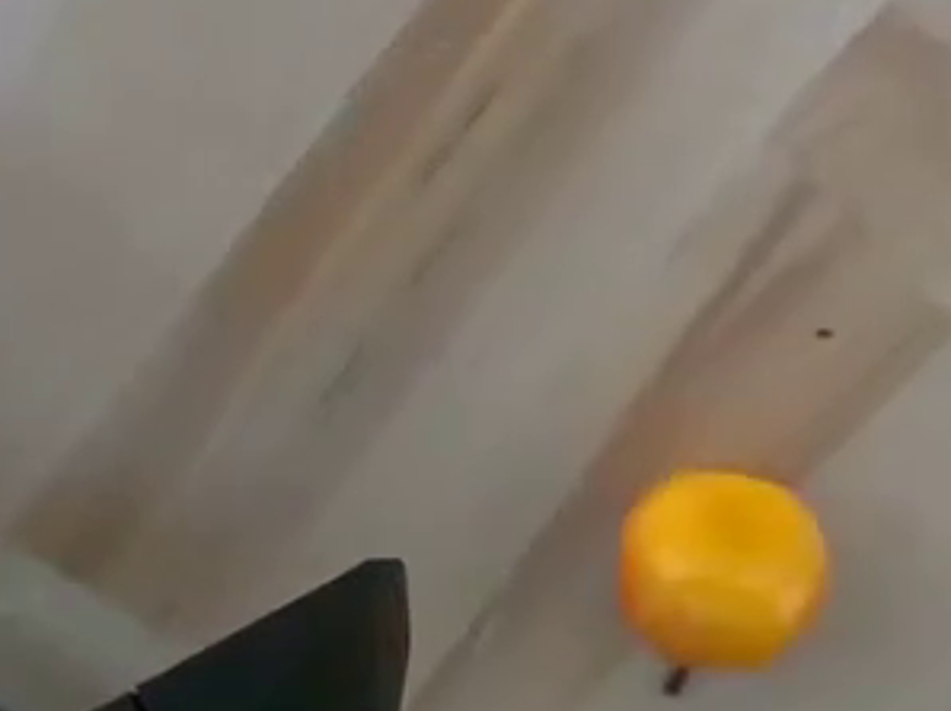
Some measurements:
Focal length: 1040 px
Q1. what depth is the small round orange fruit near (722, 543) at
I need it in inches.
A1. 5.8in.

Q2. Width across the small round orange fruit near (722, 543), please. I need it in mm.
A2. 29mm.

